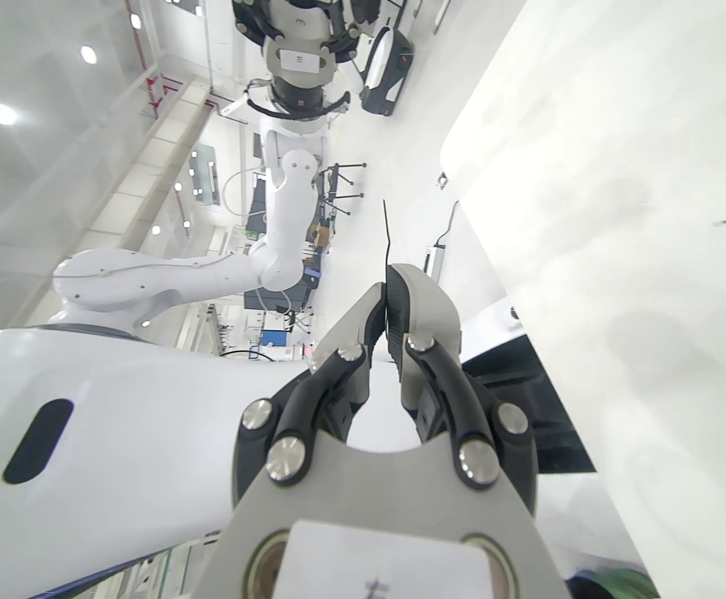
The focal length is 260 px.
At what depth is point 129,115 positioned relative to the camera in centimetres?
582.7

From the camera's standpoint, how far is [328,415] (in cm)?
7.4

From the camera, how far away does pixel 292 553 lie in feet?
0.150

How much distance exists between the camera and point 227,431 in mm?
312

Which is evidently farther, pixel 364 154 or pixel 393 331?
pixel 364 154

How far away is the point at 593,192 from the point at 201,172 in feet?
27.853

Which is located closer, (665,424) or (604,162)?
(665,424)

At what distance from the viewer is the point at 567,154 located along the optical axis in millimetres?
334

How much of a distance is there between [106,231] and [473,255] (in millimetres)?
7150

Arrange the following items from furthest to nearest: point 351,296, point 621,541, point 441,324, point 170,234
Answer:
point 170,234 > point 351,296 > point 621,541 > point 441,324

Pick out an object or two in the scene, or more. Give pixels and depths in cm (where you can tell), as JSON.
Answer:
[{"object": "table", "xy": [595, 170], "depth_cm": 30.2}, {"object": "zip tie", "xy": [387, 226]}]

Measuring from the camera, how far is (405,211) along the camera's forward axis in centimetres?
228.4

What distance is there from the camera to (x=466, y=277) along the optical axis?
1.452 meters

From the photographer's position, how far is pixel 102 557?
0.821 feet

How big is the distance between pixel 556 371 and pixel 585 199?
0.701 feet

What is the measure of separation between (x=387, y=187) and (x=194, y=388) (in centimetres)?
266.0

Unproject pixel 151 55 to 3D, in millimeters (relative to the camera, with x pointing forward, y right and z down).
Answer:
(5979, -5545, -5337)

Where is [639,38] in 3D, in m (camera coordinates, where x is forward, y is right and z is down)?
(0.275, 0.280, -0.266)
